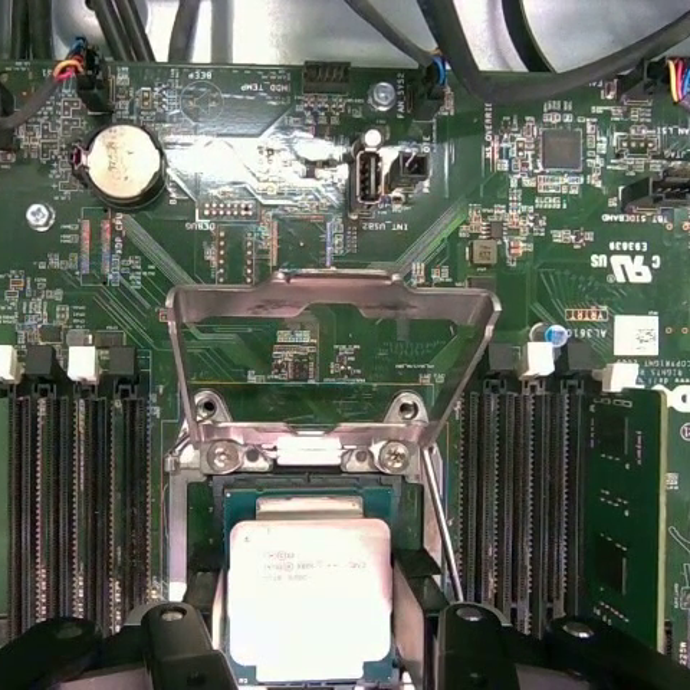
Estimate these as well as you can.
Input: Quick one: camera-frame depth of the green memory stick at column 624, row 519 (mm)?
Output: Roughly 140 mm.
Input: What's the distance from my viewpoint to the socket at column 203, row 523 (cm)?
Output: 15.8 cm from the camera.
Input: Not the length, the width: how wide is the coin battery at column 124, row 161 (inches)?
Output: 0.9 in
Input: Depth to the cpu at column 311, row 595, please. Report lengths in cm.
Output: Estimated at 14.9 cm.
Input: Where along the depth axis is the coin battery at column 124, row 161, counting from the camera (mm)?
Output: 153 mm, roughly.
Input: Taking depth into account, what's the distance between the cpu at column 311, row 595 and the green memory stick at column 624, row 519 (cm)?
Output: I'd say 8.1 cm.
